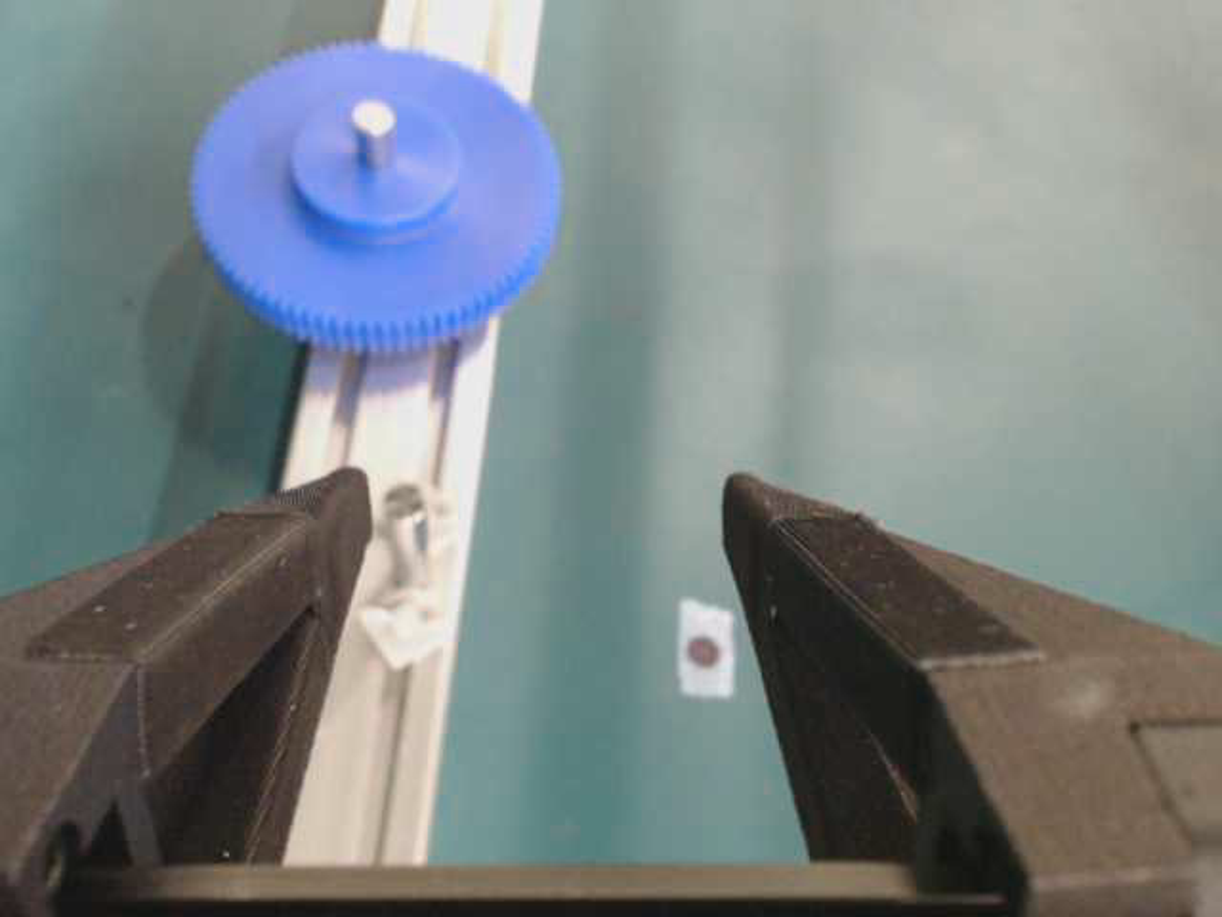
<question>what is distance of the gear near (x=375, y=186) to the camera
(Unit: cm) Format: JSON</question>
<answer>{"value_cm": 38.3}</answer>
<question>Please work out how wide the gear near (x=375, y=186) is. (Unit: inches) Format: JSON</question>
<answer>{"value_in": 4.6}</answer>
